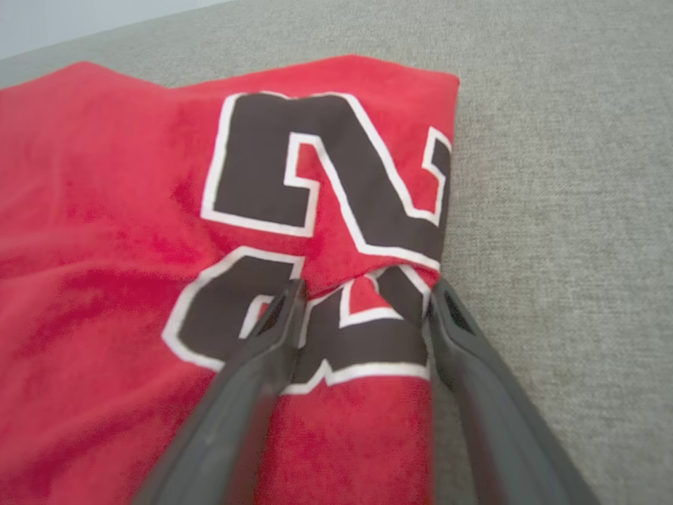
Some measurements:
(1) What's the distance to pixel [281, 433] from the camera position? Tell me briefly.
Solution: From where the picture was taken, pixel [281, 433] is about 0.081 meters away.
(2) Between pixel [223, 274] and pixel [205, 240], how far is it? Tell me briefly.
Solution: Straight-line distance, pixel [205, 240] to pixel [223, 274]: 0.011 meters.
(3) what is distance of pixel [465, 204] to the camera
Tell me briefly.
Solution: The camera sees pixel [465, 204] at a depth of 0.109 meters.
(4) Measure the straight-line distance from pixel [204, 54] to pixel [281, 433]. Tell me briefly.
Solution: From pixel [204, 54] to pixel [281, 433] it is 0.224 meters.
